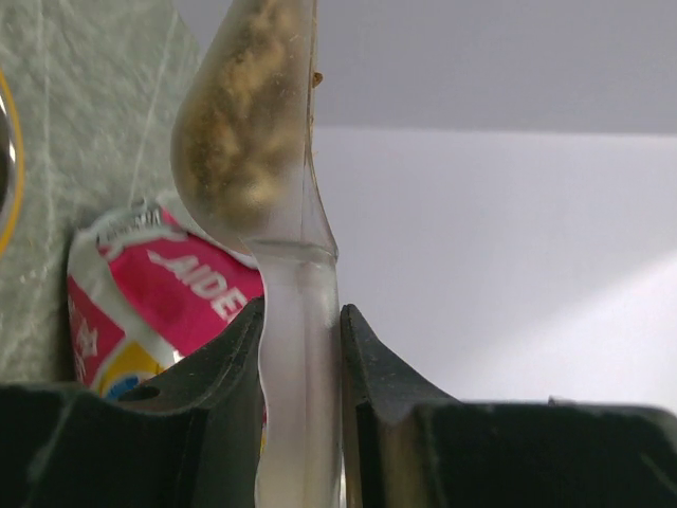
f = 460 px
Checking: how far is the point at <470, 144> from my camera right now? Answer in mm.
895
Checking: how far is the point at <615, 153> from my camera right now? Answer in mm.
882
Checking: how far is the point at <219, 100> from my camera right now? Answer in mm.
142
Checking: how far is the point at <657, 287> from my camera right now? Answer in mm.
853
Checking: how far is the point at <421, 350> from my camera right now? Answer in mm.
851
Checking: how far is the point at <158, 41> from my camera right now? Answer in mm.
508
